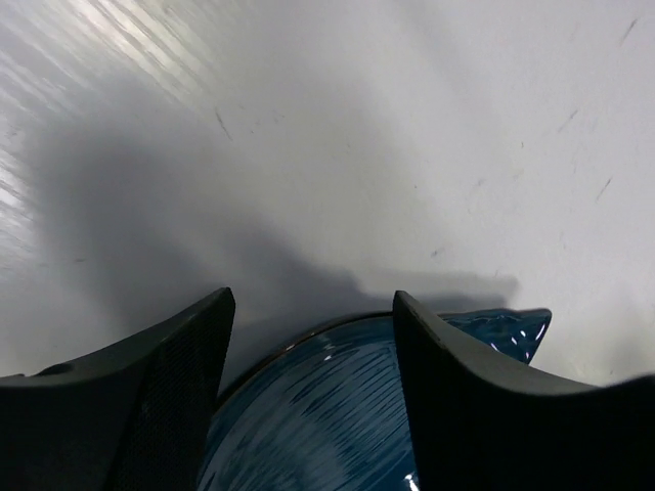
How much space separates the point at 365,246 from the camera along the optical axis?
0.17 metres

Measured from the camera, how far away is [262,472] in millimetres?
178

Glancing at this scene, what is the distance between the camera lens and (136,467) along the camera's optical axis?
7.6cm

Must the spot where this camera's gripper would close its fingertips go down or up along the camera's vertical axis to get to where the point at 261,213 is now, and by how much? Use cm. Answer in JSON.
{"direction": "up", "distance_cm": 3.0}

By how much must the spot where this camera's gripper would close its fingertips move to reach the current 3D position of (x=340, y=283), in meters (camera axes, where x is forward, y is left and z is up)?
(0.023, -0.012, 0.002)

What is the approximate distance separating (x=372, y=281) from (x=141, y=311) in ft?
0.31

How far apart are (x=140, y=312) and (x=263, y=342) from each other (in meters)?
0.05

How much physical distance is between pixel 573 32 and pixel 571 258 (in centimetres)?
13.0

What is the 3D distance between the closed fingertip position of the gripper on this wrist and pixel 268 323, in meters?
0.03

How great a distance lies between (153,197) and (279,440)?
11.8cm

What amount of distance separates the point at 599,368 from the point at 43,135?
1.270ft

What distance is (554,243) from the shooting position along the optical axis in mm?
235

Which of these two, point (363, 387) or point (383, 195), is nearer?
point (383, 195)

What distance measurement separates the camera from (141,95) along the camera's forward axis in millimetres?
117

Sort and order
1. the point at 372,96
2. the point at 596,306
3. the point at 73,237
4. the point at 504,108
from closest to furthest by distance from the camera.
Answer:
the point at 73,237 → the point at 372,96 → the point at 504,108 → the point at 596,306

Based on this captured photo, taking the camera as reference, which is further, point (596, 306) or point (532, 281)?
point (596, 306)

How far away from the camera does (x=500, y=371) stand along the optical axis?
0.245 feet

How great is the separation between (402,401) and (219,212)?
0.14 m

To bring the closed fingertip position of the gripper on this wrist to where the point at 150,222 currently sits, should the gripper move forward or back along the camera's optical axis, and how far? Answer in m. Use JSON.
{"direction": "back", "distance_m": 0.020}

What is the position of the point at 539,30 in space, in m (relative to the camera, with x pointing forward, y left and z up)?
(0.177, -0.095, 0.097)

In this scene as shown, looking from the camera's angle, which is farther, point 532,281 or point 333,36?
point 532,281

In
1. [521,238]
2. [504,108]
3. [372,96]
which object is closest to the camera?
[372,96]

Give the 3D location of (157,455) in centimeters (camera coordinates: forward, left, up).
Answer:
(8.5, 3.6, -4.4)

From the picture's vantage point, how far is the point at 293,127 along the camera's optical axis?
140 millimetres

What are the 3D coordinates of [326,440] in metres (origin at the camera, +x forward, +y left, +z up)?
(0.189, 0.000, -0.091)

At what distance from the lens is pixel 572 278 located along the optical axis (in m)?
0.26

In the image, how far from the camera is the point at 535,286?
0.24m
